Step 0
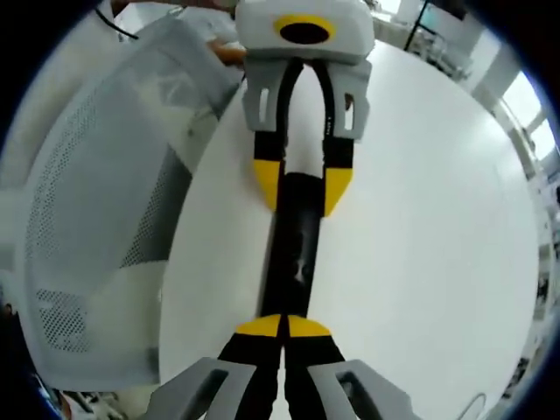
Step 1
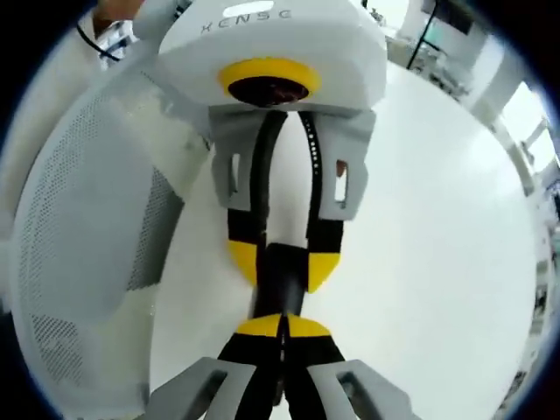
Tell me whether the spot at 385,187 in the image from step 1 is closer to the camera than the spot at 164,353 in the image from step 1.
No.
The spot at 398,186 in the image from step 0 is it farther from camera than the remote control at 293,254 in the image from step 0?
Yes.
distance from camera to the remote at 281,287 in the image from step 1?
It's roughly 13.6 cm from the lens.
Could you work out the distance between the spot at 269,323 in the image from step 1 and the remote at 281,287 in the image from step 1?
Around 4.7 cm, point to point.
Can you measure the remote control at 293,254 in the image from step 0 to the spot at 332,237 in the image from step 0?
Looks like 4.3 cm.
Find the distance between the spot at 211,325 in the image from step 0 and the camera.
It's about 14.4 cm away.
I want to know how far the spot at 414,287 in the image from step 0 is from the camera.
Roughly 15.0 cm.
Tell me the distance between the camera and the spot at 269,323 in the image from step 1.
Roughly 9.0 cm from the viewpoint.
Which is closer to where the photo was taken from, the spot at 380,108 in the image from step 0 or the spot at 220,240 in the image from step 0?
Pretty sure it's the spot at 220,240 in the image from step 0.
